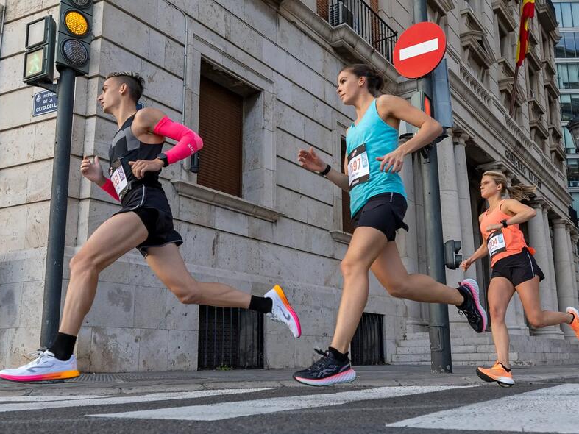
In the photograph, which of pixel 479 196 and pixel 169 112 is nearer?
pixel 169 112

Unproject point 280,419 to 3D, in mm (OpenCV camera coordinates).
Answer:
(-24, 591, 2181)

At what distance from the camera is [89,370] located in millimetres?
7525

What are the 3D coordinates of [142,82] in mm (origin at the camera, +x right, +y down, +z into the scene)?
(-995, -914, 5139)

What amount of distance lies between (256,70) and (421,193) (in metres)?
5.02

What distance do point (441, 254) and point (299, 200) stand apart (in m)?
4.35

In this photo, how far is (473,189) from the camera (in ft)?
67.2

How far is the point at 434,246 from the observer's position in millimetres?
7187

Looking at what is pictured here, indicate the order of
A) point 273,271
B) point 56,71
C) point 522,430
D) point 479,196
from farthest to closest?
1. point 479,196
2. point 273,271
3. point 56,71
4. point 522,430

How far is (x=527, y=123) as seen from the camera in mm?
24509

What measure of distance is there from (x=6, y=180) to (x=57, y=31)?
288 cm

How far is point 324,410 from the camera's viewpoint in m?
2.52

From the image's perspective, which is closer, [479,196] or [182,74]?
[182,74]

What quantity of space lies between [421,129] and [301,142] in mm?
7606

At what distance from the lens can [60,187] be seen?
581cm

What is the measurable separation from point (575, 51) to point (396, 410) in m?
63.2

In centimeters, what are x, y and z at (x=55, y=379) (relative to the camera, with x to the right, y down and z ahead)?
(-130, 90, 423)

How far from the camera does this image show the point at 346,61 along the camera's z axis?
541 inches

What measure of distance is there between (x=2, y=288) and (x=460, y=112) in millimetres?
11236

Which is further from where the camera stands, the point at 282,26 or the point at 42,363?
the point at 282,26

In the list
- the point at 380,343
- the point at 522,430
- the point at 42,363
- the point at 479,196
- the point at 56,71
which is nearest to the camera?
the point at 522,430

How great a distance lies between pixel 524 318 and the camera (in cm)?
1766

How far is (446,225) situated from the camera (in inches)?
569
